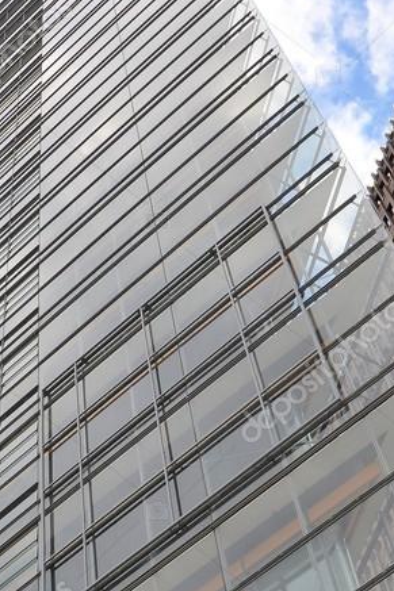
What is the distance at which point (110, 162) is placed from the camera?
82.1 feet

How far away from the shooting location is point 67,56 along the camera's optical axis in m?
33.0

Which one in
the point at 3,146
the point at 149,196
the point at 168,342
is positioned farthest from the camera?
the point at 3,146

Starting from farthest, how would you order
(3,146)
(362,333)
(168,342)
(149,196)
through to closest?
(3,146) → (149,196) → (168,342) → (362,333)

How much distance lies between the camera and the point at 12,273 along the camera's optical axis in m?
26.2

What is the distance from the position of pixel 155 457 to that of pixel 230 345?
2.02 metres

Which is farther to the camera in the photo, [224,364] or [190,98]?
[190,98]

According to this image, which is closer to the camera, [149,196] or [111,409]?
[111,409]

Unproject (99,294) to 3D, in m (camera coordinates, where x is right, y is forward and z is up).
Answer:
(-1.83, 21.59, 0.01)

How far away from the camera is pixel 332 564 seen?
12605mm

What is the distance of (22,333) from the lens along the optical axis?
935 inches

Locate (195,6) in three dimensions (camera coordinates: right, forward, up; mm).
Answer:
(-5, 26181, 6361)

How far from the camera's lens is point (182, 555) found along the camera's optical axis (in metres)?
14.7

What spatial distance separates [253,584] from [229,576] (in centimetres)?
51

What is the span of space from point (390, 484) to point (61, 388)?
352 inches

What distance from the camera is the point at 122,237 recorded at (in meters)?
22.2

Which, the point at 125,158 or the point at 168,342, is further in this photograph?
the point at 125,158

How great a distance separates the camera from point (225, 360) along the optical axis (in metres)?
16.8

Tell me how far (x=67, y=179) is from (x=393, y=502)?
613 inches

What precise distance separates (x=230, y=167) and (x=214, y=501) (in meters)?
7.23

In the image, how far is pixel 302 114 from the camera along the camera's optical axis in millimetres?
18900

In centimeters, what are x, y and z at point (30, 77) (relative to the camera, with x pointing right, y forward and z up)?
(-497, 3547, 647)

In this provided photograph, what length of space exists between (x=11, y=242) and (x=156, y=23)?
619 cm
